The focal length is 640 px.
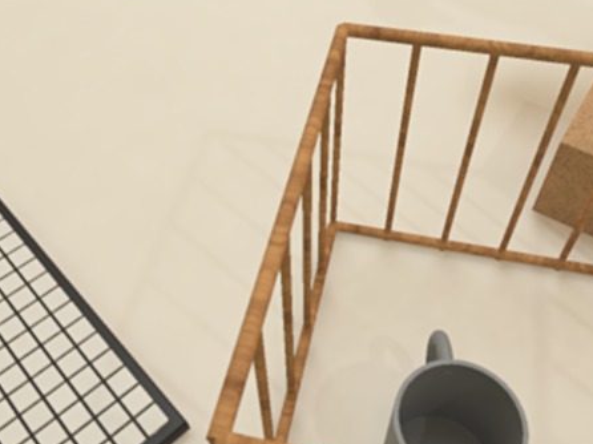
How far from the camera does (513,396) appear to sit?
0.383 m

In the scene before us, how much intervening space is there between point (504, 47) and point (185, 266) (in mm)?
309

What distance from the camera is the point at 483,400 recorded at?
415 mm

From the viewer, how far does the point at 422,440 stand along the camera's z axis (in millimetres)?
451

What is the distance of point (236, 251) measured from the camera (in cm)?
55.6

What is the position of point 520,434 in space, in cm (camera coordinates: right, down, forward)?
(12.9, 12.2, 37.6)

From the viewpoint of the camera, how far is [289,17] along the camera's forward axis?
769 millimetres

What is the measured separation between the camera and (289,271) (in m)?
0.337

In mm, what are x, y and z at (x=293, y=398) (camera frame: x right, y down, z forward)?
(-2, 126, 464)

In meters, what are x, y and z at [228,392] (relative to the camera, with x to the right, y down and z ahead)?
(-0.027, 0.066, 0.252)

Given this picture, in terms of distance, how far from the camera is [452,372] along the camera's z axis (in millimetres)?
406

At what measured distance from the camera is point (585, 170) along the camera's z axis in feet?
1.695

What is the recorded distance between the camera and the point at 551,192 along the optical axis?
552 millimetres
